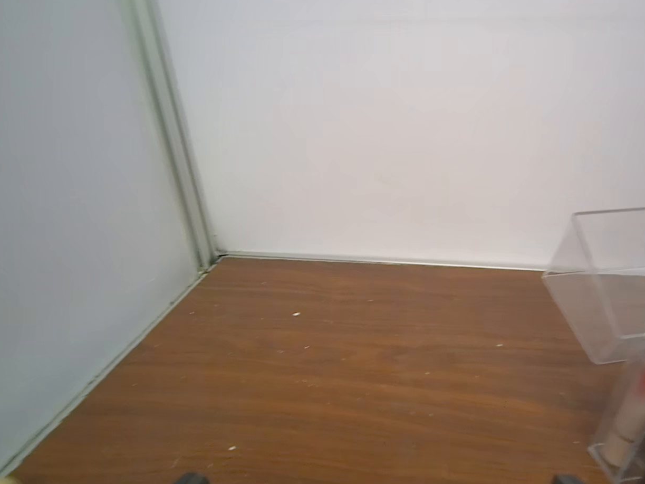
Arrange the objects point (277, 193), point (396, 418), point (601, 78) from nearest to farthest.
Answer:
point (396, 418)
point (601, 78)
point (277, 193)

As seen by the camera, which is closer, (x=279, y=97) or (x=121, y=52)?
(x=121, y=52)

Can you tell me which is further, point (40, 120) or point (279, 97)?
point (279, 97)

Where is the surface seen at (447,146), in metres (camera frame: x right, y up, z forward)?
(0.182, 0.125, 0.501)

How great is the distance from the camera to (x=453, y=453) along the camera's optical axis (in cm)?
25.5

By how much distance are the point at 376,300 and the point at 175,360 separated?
0.774 ft

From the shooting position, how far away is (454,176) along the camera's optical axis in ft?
1.682

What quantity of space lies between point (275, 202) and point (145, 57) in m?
0.233

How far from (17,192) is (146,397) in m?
0.203

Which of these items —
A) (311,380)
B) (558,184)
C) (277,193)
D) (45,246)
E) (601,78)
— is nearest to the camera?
(311,380)

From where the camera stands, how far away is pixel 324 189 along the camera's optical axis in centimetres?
57.6

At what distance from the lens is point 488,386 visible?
308 mm

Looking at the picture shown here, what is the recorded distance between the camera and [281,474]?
0.260 meters

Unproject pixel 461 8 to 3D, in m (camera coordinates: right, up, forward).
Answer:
(0.172, 0.263, 0.439)

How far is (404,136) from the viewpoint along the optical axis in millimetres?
513

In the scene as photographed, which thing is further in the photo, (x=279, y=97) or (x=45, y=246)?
(x=279, y=97)

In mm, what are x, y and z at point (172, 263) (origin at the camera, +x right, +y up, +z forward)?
(-208, -33, 546)

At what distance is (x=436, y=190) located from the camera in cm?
52.7

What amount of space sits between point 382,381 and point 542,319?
21.5 centimetres

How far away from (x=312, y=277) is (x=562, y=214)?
1.246ft

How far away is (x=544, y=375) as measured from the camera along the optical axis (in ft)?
1.020

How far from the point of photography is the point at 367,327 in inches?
15.92

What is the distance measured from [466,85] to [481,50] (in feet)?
0.129
